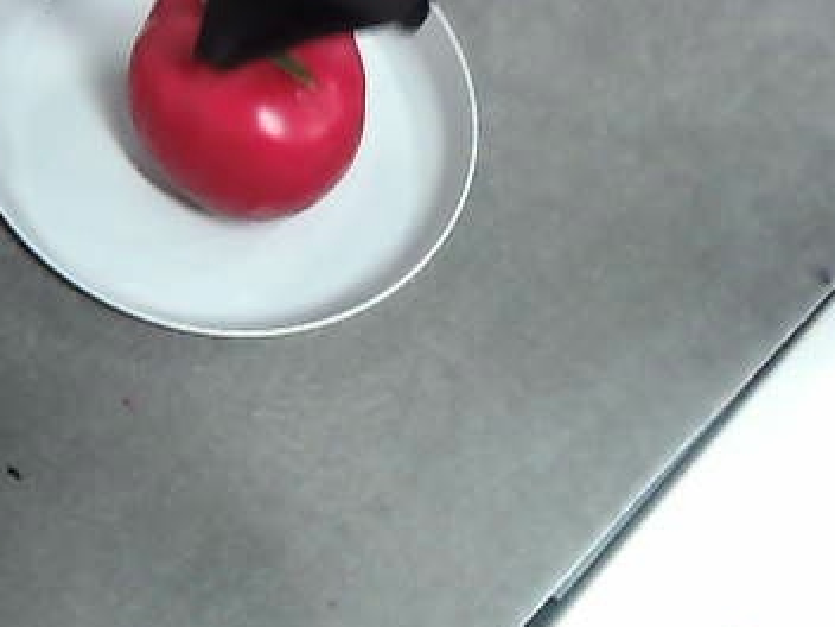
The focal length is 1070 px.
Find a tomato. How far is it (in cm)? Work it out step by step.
Position in the image: (252, 141)
Edges: (129, 65), (355, 151)
Size in the image = sqrt((355 - 129)**2 + (151 - 65)**2) = 242 px
Physical size ~ 7.8 cm
Depth = focal length * physical size / size in the image = 1070 * 7.8 / 242 = 34.5 cm
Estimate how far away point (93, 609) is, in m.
0.34
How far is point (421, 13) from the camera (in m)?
0.30
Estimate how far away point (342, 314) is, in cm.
37.6
